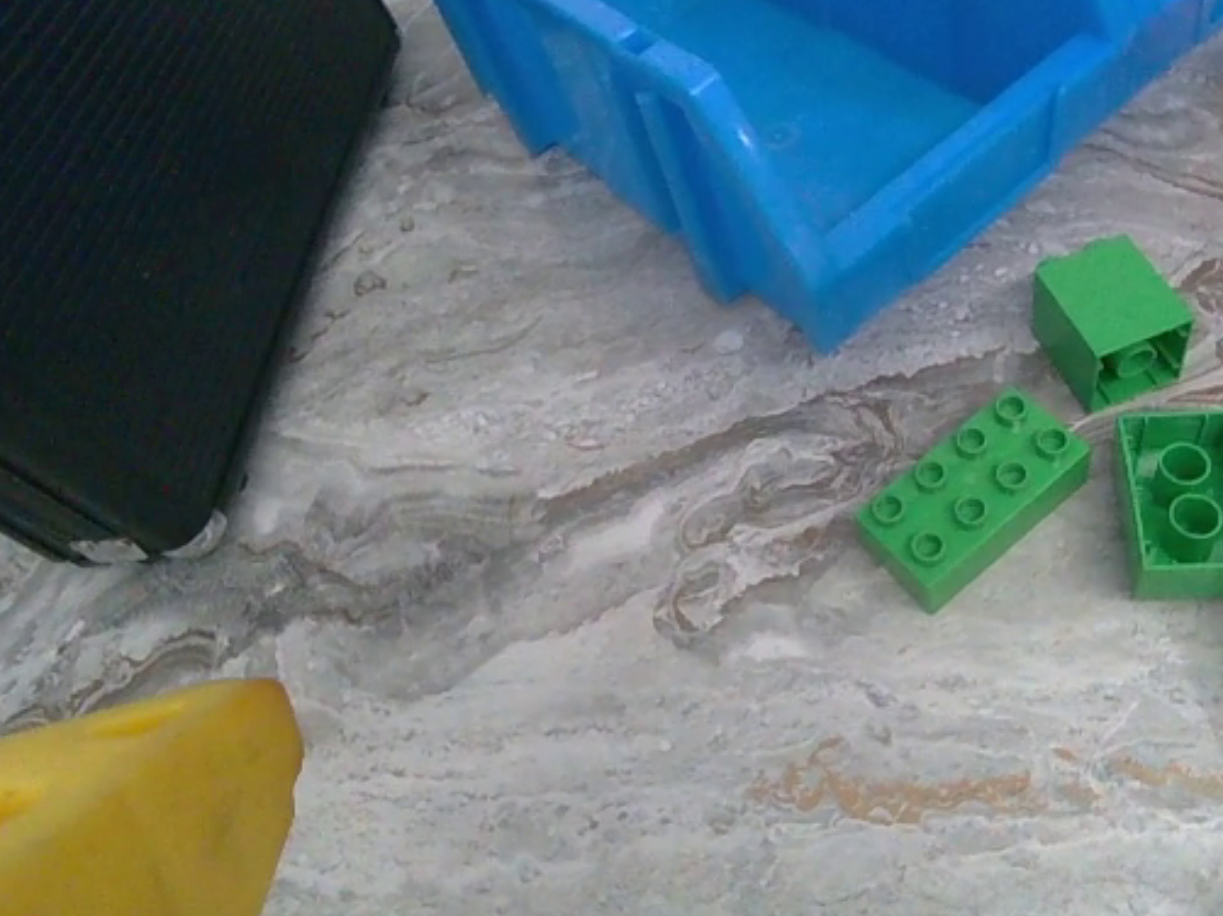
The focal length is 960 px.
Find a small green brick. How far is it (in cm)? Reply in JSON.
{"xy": [1012, 464], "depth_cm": 27.1}
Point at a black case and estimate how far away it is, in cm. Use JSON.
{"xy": [183, 37], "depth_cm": 33.5}
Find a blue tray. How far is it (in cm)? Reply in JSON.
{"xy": [822, 15], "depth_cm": 44.0}
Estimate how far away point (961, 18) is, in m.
0.37
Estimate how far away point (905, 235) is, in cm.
29.4
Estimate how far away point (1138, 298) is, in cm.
28.3
